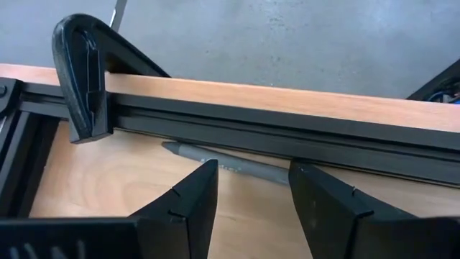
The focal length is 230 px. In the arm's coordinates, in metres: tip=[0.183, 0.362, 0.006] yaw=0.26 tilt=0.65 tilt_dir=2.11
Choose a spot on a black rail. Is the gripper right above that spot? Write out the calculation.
Black rail: pixel (287, 133)
Spot straight below the gripper: (256, 174)
Gap right in the picture ≈ 0.017 m
Gap up in the picture ≈ 0.017 m
Picture right, in the arm's axes = (cos(yaw), sin(yaw)) = (cos(0.26), sin(0.26)) = (0.966, 0.257)
Picture up, in the arm's axes = (-sin(yaw), cos(yaw)) = (-0.257, 0.966)
Move = gap right · picture right + gap up · picture up = 0.017 · (0.966, 0.257) + 0.017 · (-0.257, 0.966) = (0.012, 0.021) m
New position = tip + move = (0.183, 0.362) + (0.012, 0.021) = (0.195, 0.383) m
Length of the move = √(0.012² + 0.021²) = 0.024 m
Lined up (within 0.02 m)? 0.024 ≥ 0.02, so no
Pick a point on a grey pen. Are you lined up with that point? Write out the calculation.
Grey pen: pixel (237, 165)
Spot straight below the gripper: (256, 174)
Gap right in the picture ≈ -0.010 m
Gap up in the picture ≈ 0.005 m
Picture right, in the arm's axes = (cos(yaw), sin(yaw)) = (cos(0.26), sin(0.26)) = (0.966, 0.257)
Picture up, in the arm's axes = (-sin(yaw), cos(yaw)) = (-0.257, 0.966)
Move = gap right · picture right + gap up · picture up = -0.010 · (0.966, 0.257) + 0.005 · (-0.257, 0.966) = (-0.011, 0.002) m
New position = tip + move = (0.183, 0.362) + (-0.011, 0.002) = (0.172, 0.364) m
Length of the move = √((-0.011)² + 0.002²) = 0.011 m
Lined up (within 0.02 m)? 0.011 < 0.02, so yes
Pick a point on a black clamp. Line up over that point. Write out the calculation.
Black clamp: pixel (83, 75)
Spot straight below the gripper: (256, 174)
Gap right in the picture ≈ -0.089 m
Gap up in the picture ≈ 0.052 m
Picture right, in the arm's axes = (cos(yaw), sin(yaw)) = (cos(0.26), sin(0.26)) = (0.966, 0.257)
Picture up, in the arm's axes = (-sin(yaw), cos(yaw)) = (-0.257, 0.966)
Move = gap right · picture right + gap up · picture up = -0.089 · (0.966, 0.257) + 0.052 · (-0.257, 0.966) = (-0.099, 0.027) m
New position = tip + move = (0.183, 0.362) + (-0.099, 0.027) = (0.084, 0.389) m
Length of the move = √((-0.099)² + 0.027²) = 0.103 m
Already lined up (within 0.02 m)? 0.103 ≥ 0.02, so no
